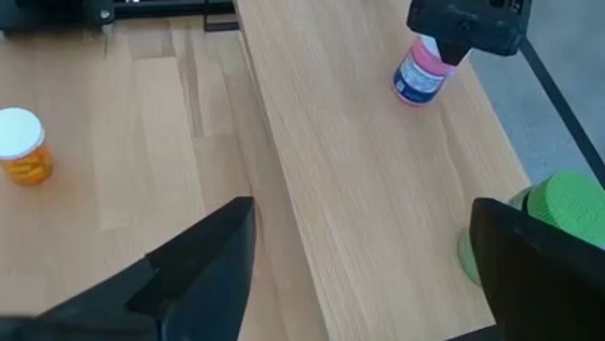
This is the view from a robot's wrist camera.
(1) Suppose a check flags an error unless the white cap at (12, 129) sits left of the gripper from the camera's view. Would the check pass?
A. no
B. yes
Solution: B.
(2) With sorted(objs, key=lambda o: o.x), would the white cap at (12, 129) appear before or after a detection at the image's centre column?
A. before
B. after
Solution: A.
